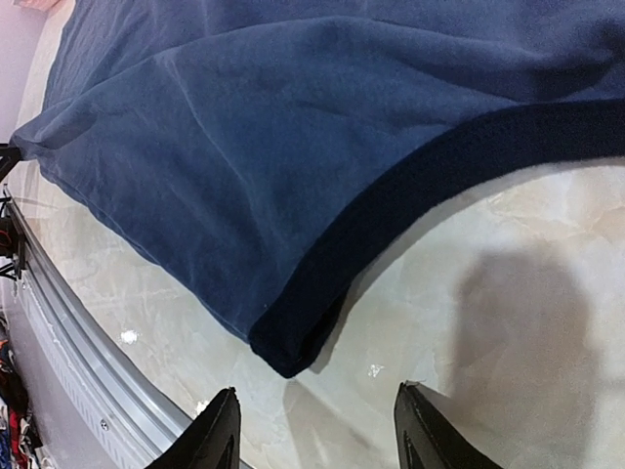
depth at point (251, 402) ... 12.8cm
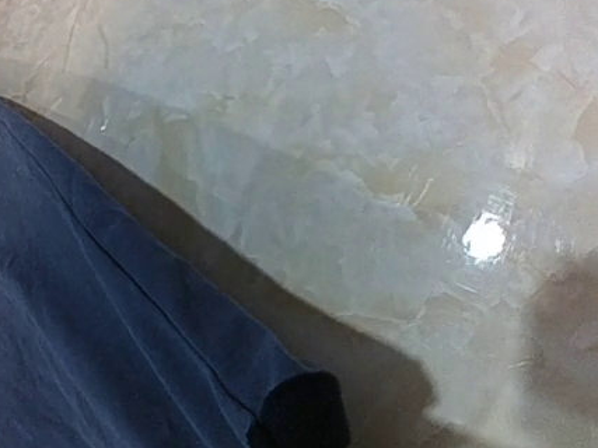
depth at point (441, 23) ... 16.1cm
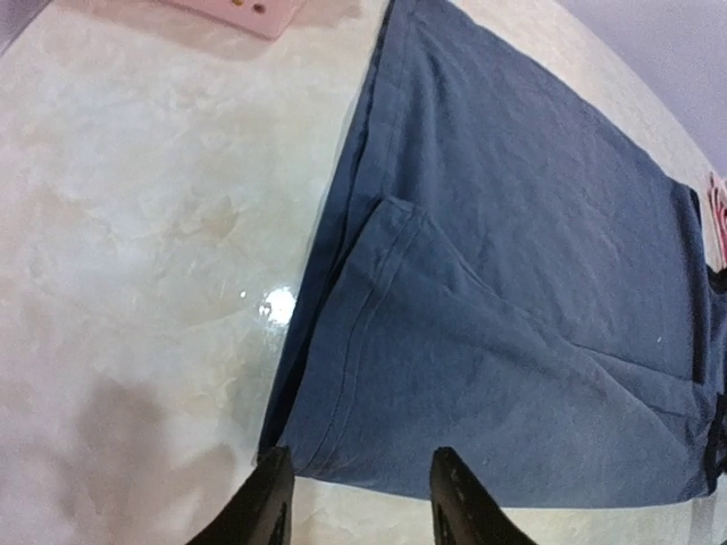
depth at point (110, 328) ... 14.0cm
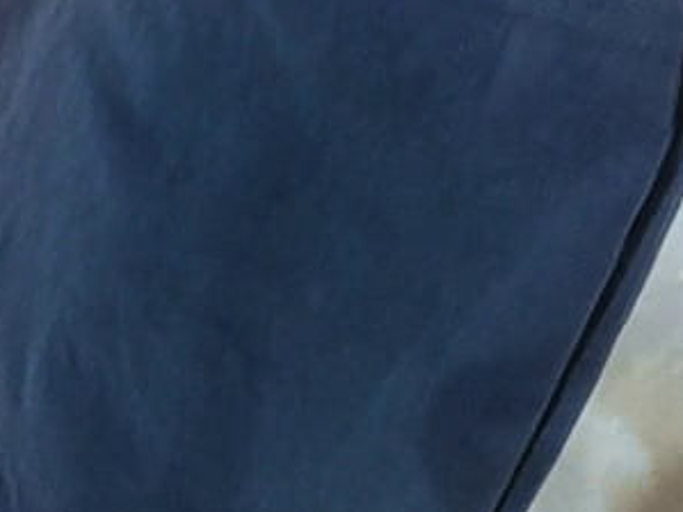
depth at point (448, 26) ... 14.9cm
